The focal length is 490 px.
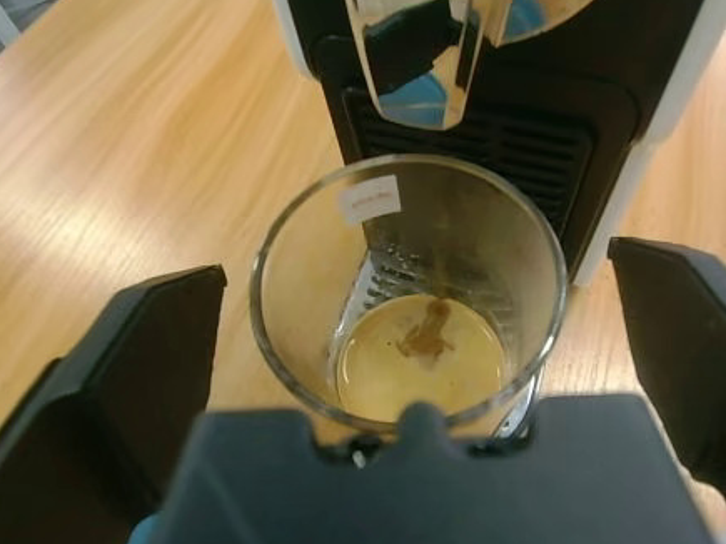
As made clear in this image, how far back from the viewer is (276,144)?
0.971 ft

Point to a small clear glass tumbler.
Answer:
[406,296]

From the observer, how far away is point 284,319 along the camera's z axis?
123 millimetres

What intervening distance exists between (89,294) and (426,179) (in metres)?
0.201

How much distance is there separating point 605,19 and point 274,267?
0.287ft

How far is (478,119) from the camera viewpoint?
0.429 ft

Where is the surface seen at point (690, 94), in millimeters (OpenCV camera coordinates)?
(73, -40, 106)

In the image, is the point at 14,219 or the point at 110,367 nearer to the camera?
the point at 110,367

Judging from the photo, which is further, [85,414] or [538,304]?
[538,304]

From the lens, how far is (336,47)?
13.0 centimetres

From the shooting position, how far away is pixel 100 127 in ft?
1.057

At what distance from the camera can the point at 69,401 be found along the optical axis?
0.074m

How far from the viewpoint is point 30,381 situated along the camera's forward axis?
0.237 metres

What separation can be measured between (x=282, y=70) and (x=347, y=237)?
0.226 metres

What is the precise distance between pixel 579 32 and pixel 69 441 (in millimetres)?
118

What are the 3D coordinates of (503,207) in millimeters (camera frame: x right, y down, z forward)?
(35, -16, 122)

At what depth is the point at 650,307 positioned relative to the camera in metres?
0.096

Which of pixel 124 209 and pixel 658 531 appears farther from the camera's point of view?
pixel 124 209
